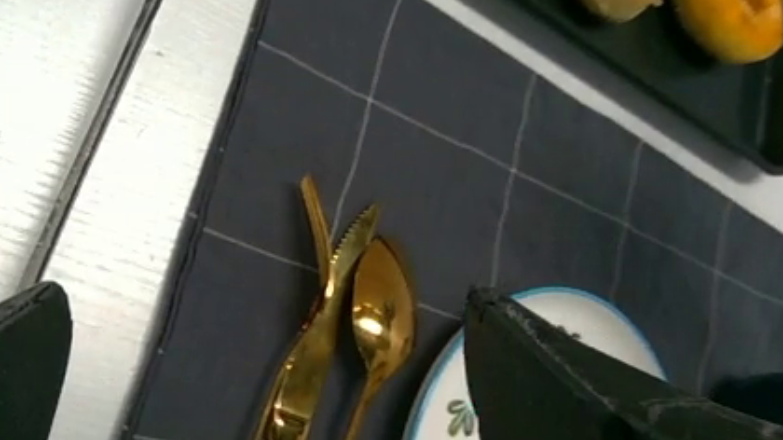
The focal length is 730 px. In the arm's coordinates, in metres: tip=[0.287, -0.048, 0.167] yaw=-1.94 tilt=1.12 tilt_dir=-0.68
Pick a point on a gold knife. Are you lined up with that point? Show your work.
Gold knife: pixel (295, 401)
Where the gripper would land if it went straight down: (70, 313)
Gap right in the picture ~ 0.096 m
Gap up in the picture ~ -0.037 m
Picture right, in the arm's axes = (cos(yaw), sin(yaw)) = (cos(-1.94), sin(-1.94)) = (-0.361, -0.933)
Picture up, in the arm's axes = (-sin(yaw), cos(yaw)) = (0.933, -0.361)
Move = gap right * picture right + gap up * picture up = 0.096 * (-0.361, -0.933) + (-0.037) * (0.933, -0.361) = (-0.069, -0.076) m
Target = tip + move = (0.287, -0.048) + (-0.069, -0.076) = (0.218, -0.124) m
Distance to move = sqrt((-0.069)**2 + (-0.076)**2) = 0.103 m
Lined up (within 0.02 m)? 0.103 >= 0.02, so no
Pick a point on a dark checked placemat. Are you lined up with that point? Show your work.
Dark checked placemat: pixel (453, 157)
Where the gripper would land if it went straight down: (70, 313)
Gap right in the picture ~ 0.189 m
Gap up in the picture ~ 0.082 m
Picture right, in the arm's axes = (cos(yaw), sin(yaw)) = (cos(-1.94), sin(-1.94)) = (-0.361, -0.933)
Picture up, in the arm's axes = (-sin(yaw), cos(yaw)) = (0.933, -0.361)
Move = gap right * picture right + gap up * picture up = 0.189 * (-0.361, -0.933) + 0.082 * (0.933, -0.361) = (0.008, -0.206) m
Target = tip + move = (0.287, -0.048) + (0.008, -0.206) = (0.295, -0.254) m
Distance to move = sqrt(0.008**2 + (-0.206)**2) = 0.206 m
Lined up (within 0.02 m)? 0.206 >= 0.02, so no
